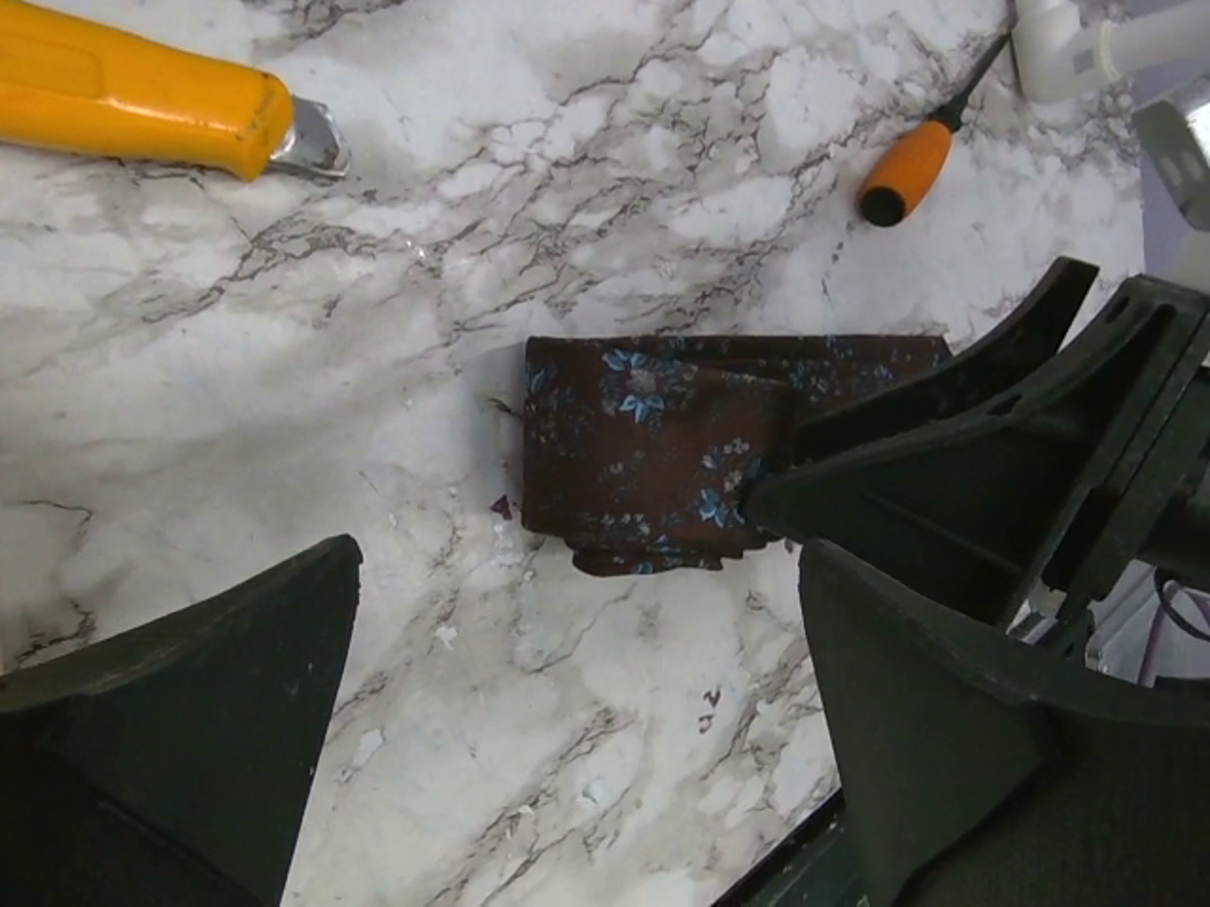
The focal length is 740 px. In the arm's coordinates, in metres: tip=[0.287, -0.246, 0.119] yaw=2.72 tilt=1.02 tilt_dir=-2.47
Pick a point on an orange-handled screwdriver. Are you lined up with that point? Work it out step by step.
Orange-handled screwdriver: pixel (904, 174)
Where the gripper would land if lowered vertically: (390, 517)
Error right in the picture ≈ 0.237 m
Error up in the picture ≈ 0.151 m
Picture right, in the arm's axes = (cos(yaw), sin(yaw)) = (cos(2.72), sin(2.72)) = (-0.912, 0.409)
Picture up, in the arm's axes = (-sin(yaw), cos(yaw)) = (-0.409, -0.912)
Move = error right × picture right + error up × picture up = 0.237 × (-0.912, 0.409) + 0.151 × (-0.409, -0.912) = (-0.278, -0.041) m
Goal = tip + move = (0.287, -0.246) + (-0.278, -0.041) = (0.009, -0.287) m
Length of the move = √((-0.278)² + (-0.041)²) = 0.281 m
Lined up (within 0.02 m)? 0.281 ≥ 0.02, so no
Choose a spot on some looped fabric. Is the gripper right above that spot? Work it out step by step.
Looped fabric: pixel (653, 433)
Where the gripper would land if lowered vertically: (390, 517)
Error right in the picture ≈ 0.061 m
Error up in the picture ≈ 0.026 m
Picture right, in the arm's axes = (cos(yaw), sin(yaw)) = (cos(2.72), sin(2.72)) = (-0.912, 0.409)
Picture up, in the arm's axes = (-sin(yaw), cos(yaw)) = (-0.409, -0.912)
Move = error right × picture right + error up × picture up = 0.061 × (-0.912, 0.409) + 0.026 × (-0.409, -0.912) = (-0.066, 0.001) m
Goal = tip + move = (0.287, -0.246) + (-0.066, 0.001) = (0.221, -0.245) m
Length of the move = √((-0.066)² + 0.001²) = 0.066 m
Lined up (within 0.02 m)? 0.066 ≥ 0.02, so no
